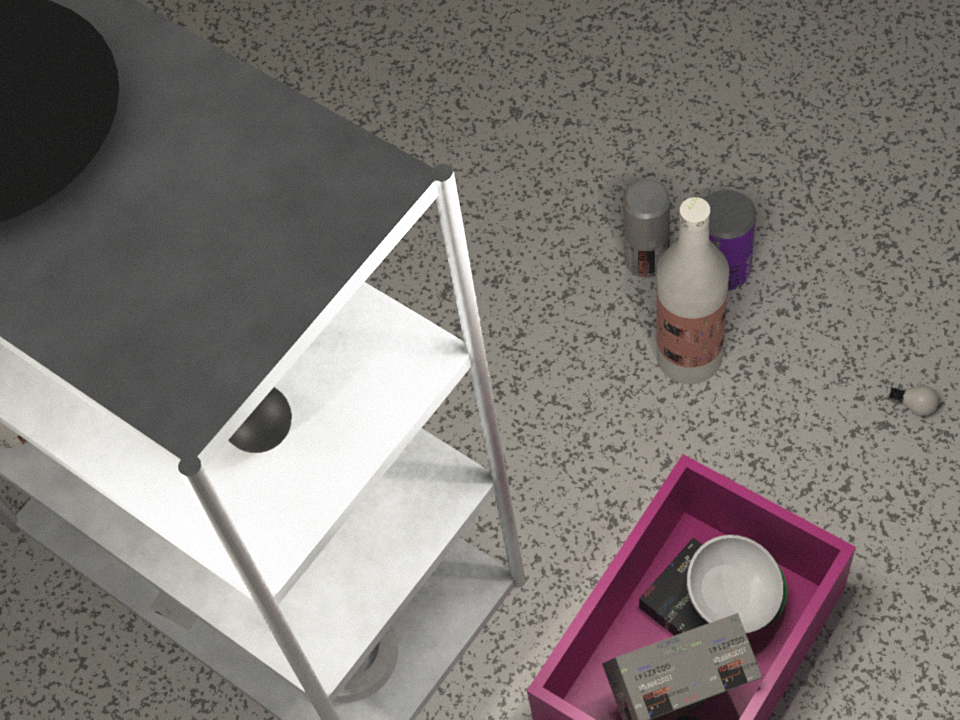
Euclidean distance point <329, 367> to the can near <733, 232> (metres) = 0.7
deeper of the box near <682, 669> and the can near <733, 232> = can
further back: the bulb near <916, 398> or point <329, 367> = bulb near <916, 398>
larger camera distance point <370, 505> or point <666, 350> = point <666, 350>
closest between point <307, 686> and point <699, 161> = point <307, 686>
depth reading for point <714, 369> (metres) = 1.9
